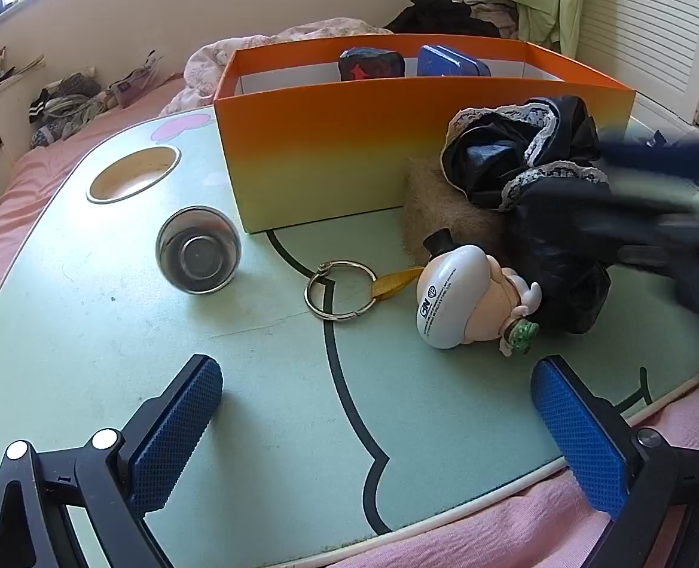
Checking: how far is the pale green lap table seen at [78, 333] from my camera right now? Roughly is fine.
Looks like 0.14m.
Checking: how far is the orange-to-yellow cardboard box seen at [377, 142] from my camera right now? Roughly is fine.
Looks like 0.16m.
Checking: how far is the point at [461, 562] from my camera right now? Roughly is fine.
Looks like 0.08m.
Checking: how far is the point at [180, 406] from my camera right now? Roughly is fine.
Looks like 0.09m.
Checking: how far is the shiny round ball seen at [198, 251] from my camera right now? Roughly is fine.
Looks like 0.15m.
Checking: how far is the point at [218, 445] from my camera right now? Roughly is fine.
Looks like 0.11m.
